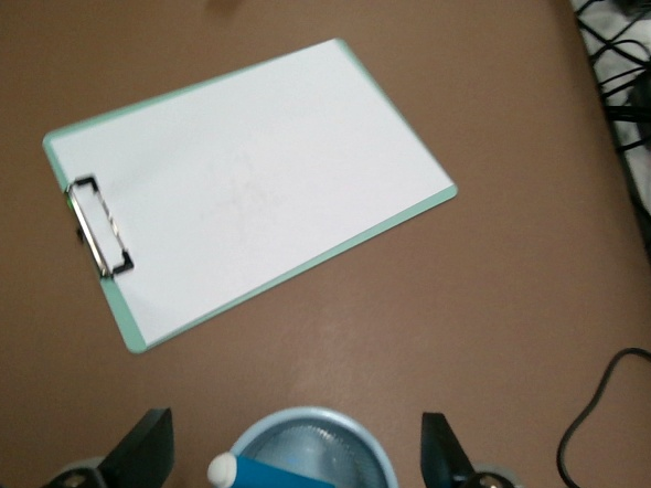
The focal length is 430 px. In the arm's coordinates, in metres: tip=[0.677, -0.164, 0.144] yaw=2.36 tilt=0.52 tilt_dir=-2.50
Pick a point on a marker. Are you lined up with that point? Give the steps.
Marker: at (285, 483)
Spot straight below the gripper: (297, 429)
Error right in the picture ≈ -0.006 m
Error up in the picture ≈ -0.025 m
Picture right, in the arm's axes = (cos(yaw), sin(yaw)) = (cos(2.36), sin(2.36)) = (-0.710, 0.704)
Picture up, in the arm's axes = (-sin(yaw), cos(yaw)) = (-0.704, -0.710)
Move = error right * picture right + error up * picture up = -0.006 * (-0.710, 0.704) + (-0.025) * (-0.704, -0.710) = (0.022, 0.014) m
New position = tip + move = (0.677, -0.164) + (0.022, 0.014) = (0.699, -0.150) m
Distance to move = sqrt(0.022^2 + 0.014^2) = 0.026 m
Lined up (within 0.02 m)? 0.026 >= 0.02, so no
